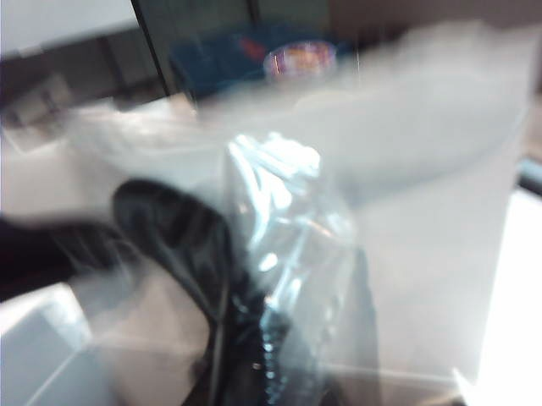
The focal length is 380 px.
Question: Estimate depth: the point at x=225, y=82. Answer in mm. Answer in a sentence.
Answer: Seen from the camera, the point at x=225, y=82 lies at a depth of 573 millimeters.

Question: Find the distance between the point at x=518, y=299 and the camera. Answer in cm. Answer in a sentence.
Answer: The distance between the lens and the point at x=518, y=299 is 29.7 centimeters.

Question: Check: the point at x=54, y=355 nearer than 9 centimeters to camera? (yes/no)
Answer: no

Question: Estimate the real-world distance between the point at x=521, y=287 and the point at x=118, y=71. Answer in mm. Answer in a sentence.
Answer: The distance separating the point at x=521, y=287 and the point at x=118, y=71 is roughly 2498 millimeters.

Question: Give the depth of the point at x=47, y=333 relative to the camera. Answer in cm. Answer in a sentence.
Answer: Relative to the camera, the point at x=47, y=333 sits at a depth of 11.6 centimeters.

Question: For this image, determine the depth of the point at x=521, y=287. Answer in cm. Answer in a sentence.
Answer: From where the picture was taken, the point at x=521, y=287 is about 30.5 centimeters away.

